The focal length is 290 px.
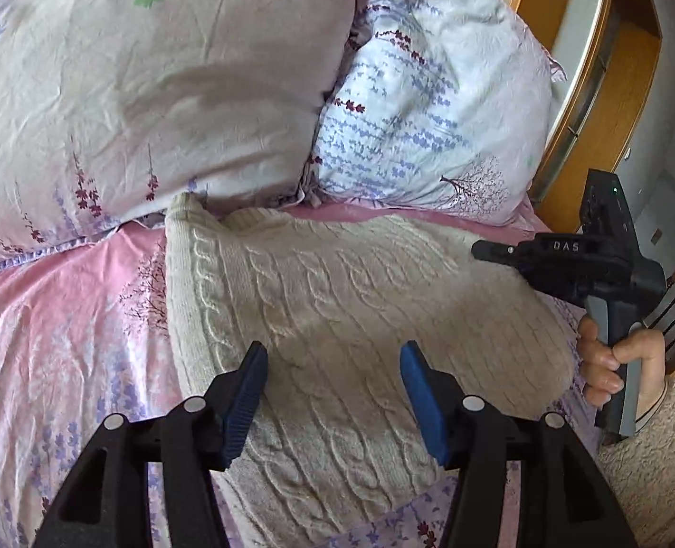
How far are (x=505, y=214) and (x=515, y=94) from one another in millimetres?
183

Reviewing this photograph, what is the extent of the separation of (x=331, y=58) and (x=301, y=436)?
0.938 ft

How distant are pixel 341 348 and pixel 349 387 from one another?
0.81 inches

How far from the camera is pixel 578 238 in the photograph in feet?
0.499

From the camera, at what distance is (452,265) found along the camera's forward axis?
0.738ft

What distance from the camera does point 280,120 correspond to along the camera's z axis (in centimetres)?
22.2

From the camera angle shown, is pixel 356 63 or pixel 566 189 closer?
pixel 356 63

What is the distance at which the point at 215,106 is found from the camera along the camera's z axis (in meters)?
0.173

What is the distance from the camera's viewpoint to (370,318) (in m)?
0.158

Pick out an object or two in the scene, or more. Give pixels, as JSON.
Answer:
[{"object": "pink floral bedsheet", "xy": [52, 347]}, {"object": "wooden headboard", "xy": [574, 86]}, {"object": "cream cable-knit sweater", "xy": [337, 309]}]

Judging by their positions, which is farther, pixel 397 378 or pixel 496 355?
pixel 496 355

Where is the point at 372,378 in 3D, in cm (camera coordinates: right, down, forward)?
(1.7, 5.0, 13.2)

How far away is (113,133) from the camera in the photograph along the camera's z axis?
135 mm

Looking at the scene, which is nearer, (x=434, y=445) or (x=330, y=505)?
(x=434, y=445)

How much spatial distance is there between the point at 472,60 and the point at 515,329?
29.5cm

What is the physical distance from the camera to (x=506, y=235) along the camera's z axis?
16.38 inches

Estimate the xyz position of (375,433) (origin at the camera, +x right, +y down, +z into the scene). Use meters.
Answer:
(0.017, 0.071, 0.115)

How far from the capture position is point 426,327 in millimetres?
166
